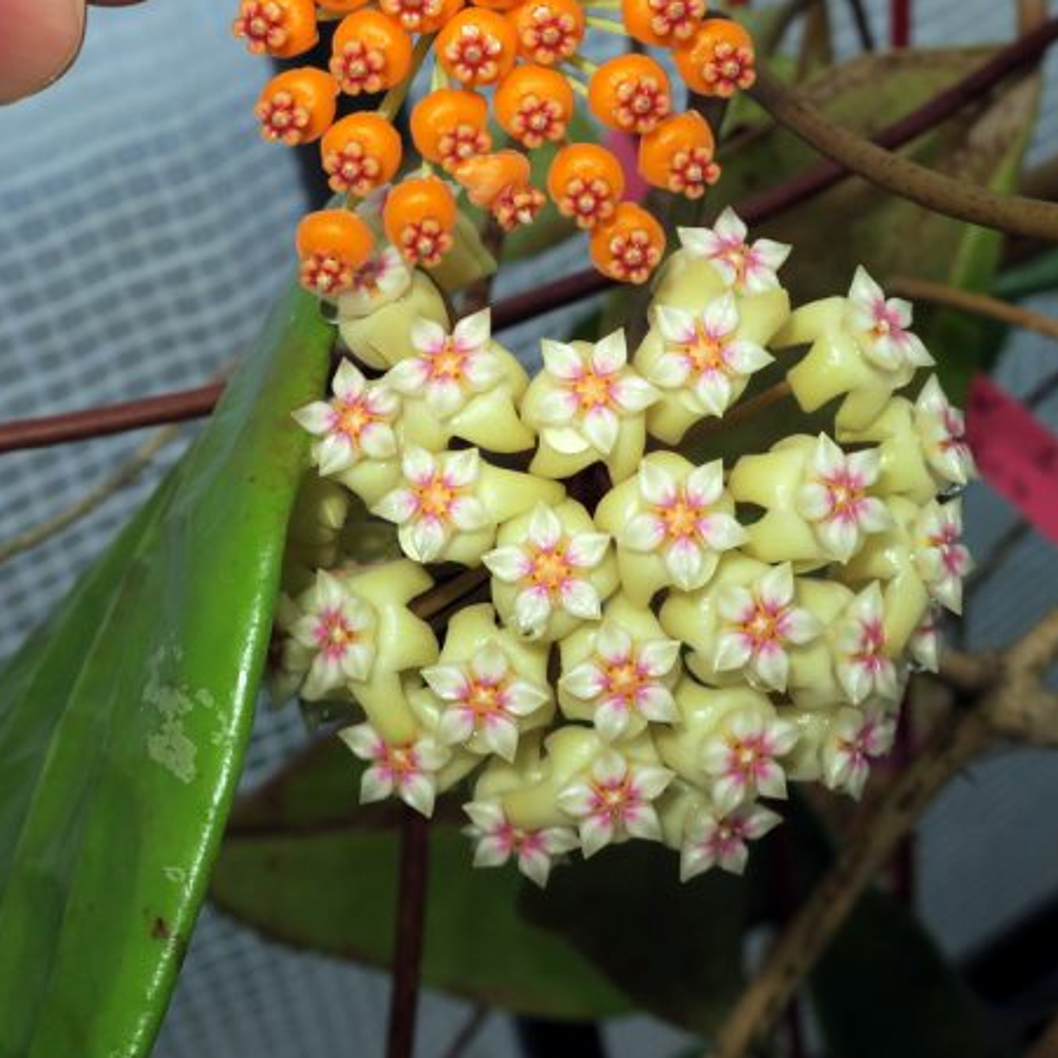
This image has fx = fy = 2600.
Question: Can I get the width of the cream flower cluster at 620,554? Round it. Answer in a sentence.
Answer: The cream flower cluster at 620,554 is approximately 8 centimeters in width.

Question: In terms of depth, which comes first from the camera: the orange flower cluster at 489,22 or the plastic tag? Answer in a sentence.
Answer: When the orange flower cluster at 489,22 and the plastic tag are compared by distance to the camera, the closer is the orange flower cluster.

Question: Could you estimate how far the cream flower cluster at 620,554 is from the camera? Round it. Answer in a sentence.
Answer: Looking through the camera, the cream flower cluster at 620,554 is about 28 centimeters away.

